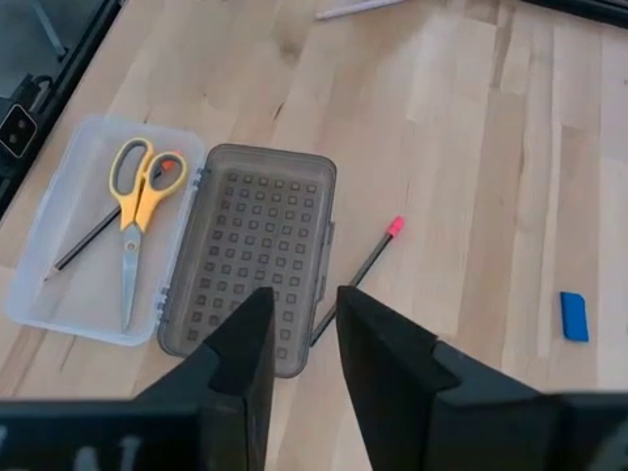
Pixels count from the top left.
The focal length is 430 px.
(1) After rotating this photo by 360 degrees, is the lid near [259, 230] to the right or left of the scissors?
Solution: Right
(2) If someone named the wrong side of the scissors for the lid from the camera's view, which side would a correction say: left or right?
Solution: Right
